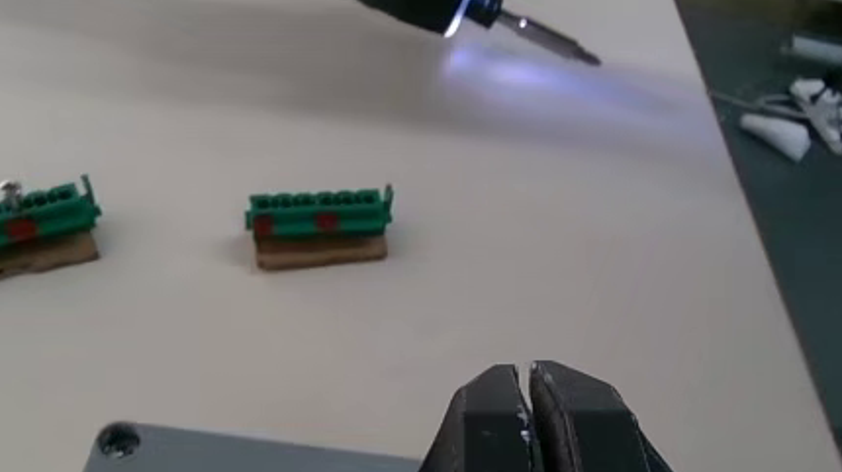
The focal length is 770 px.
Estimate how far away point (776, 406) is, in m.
0.234
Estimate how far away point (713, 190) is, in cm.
29.5
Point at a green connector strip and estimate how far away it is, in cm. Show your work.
Pixel: (286, 212)
Edge pixels: (245, 219), (389, 210)
Size in the image = √((389 − 245)² + (219 − 210)²) = 144 px
True size ≈ 4.4 cm
Distance from the camera = focal length × true size ÷ size in the image = 770 × 4.4 ÷ 144 = 23.5 cm
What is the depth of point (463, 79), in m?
0.305
